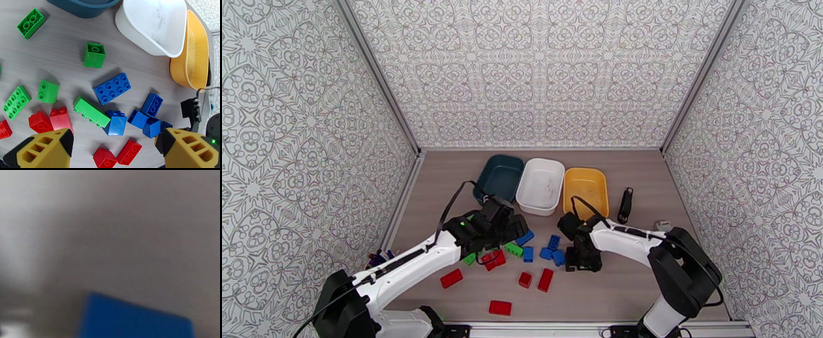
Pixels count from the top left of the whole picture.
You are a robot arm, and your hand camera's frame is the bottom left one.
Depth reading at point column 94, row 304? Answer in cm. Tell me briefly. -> It's 6.7 cm away.
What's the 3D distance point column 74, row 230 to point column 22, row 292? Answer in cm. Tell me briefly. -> Estimated: 2.7 cm.
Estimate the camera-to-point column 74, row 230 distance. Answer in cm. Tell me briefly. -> Point column 74, row 230 sits about 6.2 cm away.
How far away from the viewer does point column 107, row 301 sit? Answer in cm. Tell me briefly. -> Looks like 7.0 cm.
